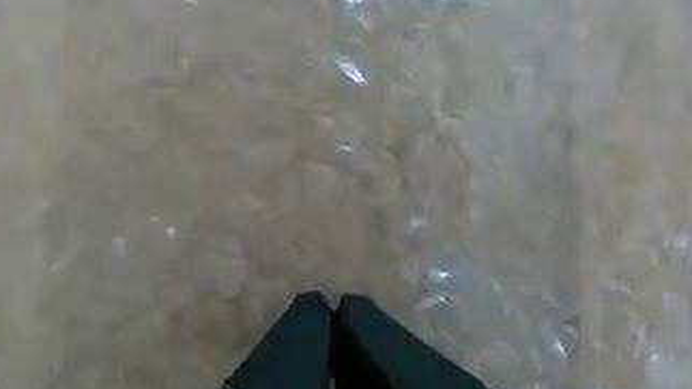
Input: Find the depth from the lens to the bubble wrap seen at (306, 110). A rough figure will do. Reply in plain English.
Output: 11cm or so.
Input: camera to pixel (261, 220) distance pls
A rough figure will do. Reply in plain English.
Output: It's roughly 11cm from the lens.
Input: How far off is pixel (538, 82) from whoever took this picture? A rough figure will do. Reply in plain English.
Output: It's roughly 12cm from the lens.
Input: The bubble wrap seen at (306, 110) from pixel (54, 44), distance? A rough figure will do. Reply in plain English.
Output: Looks like 4cm.
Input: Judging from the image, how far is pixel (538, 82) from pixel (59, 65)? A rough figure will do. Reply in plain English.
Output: That's roughly 8cm.
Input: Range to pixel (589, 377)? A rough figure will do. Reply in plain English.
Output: Roughly 11cm from the viewpoint.
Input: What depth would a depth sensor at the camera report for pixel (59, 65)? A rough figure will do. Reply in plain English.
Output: Somewhere near 11cm.
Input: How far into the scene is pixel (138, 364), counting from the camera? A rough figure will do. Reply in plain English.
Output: That's 10cm.
